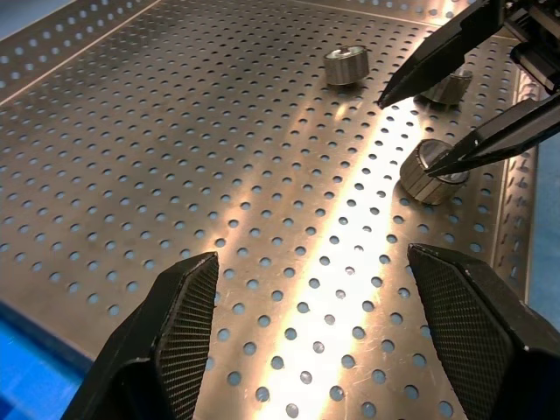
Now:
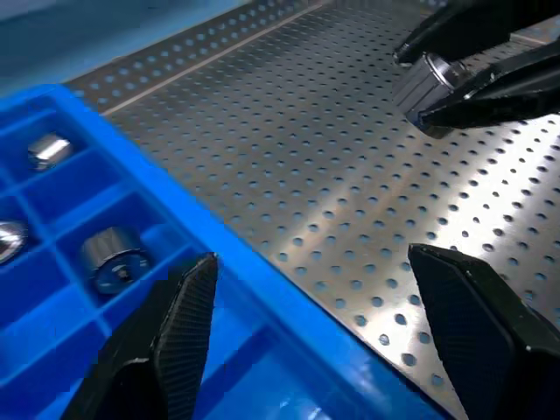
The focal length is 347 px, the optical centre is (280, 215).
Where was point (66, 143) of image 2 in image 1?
out of view
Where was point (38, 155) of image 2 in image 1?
out of view
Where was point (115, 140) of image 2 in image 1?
out of view
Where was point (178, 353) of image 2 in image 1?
on the gripper
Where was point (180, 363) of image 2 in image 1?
on the gripper
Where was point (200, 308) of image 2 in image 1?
on the gripper
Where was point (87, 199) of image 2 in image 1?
out of view
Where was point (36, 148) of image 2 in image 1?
out of view
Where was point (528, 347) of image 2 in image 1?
on the gripper
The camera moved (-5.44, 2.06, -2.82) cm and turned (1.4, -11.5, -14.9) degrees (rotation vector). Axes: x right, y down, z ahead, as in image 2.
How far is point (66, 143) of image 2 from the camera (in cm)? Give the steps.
Same point in image 1: out of view, so can't triangulate
Estimated depth ≈ 23.6 cm
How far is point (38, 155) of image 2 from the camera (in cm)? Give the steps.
Same point in image 1: out of view, so can't triangulate
Estimated depth ≈ 22.6 cm
